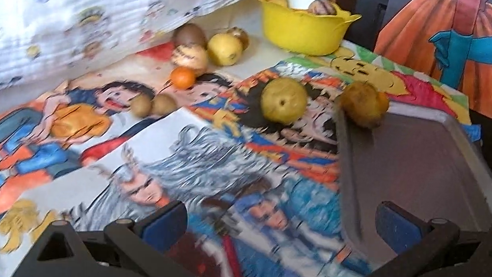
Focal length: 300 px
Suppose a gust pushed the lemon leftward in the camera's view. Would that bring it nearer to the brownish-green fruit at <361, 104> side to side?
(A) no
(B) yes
A

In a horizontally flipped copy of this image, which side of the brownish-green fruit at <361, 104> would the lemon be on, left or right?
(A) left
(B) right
B

